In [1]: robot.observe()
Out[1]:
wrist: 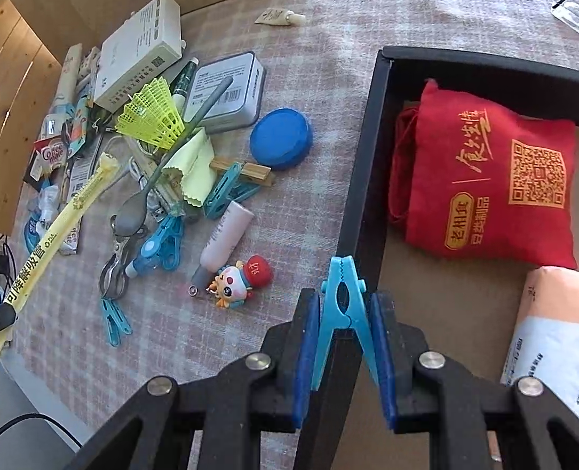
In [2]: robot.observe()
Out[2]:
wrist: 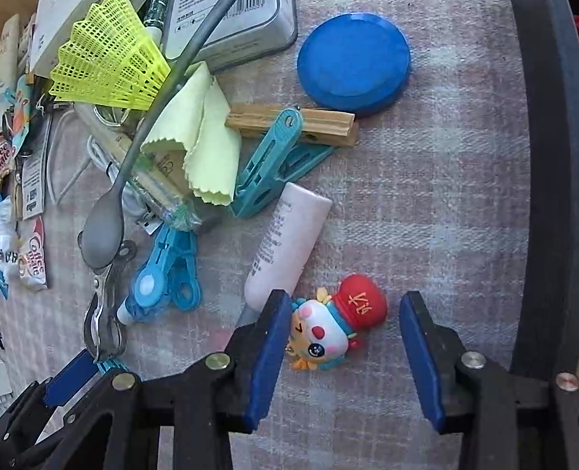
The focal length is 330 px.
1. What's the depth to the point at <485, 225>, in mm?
Approximately 113 millimetres
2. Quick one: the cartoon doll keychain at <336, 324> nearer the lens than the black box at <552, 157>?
Nope
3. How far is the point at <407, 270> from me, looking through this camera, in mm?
Approximately 127 millimetres
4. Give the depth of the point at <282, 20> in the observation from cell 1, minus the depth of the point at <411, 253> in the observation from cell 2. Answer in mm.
153 millimetres
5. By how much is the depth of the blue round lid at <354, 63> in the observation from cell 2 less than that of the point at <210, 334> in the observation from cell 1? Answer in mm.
129 millimetres
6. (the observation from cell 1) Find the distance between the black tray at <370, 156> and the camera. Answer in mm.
Approximately 174 millimetres
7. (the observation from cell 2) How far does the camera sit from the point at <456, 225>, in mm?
Approximately 118 millimetres
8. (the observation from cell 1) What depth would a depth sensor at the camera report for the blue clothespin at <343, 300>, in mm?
Approximately 116 millimetres
